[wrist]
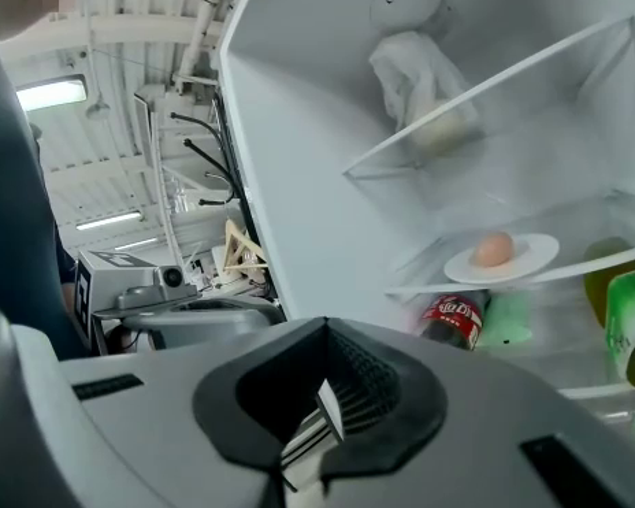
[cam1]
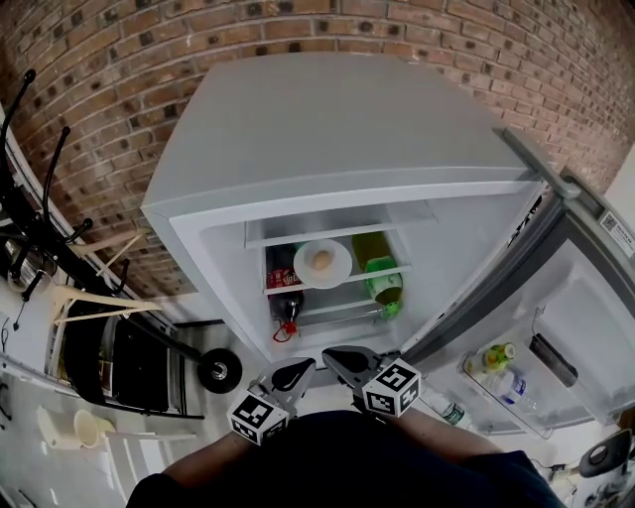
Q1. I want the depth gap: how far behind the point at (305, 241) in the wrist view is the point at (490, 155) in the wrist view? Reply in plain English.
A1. From the viewpoint, the point at (490, 155) in the wrist view is farther than the point at (305, 241) in the wrist view by approximately 6.3 cm.

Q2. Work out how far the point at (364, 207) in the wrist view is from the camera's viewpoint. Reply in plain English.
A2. The point at (364, 207) in the wrist view appears at a camera distance of 32.2 cm.

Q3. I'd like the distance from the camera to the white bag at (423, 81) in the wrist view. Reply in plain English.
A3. From the look of it, the white bag at (423, 81) in the wrist view is 22.9 cm from the camera.

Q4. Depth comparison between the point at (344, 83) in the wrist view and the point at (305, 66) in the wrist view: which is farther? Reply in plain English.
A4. As for the point at (344, 83) in the wrist view and the point at (305, 66) in the wrist view, the farther away is the point at (344, 83) in the wrist view.

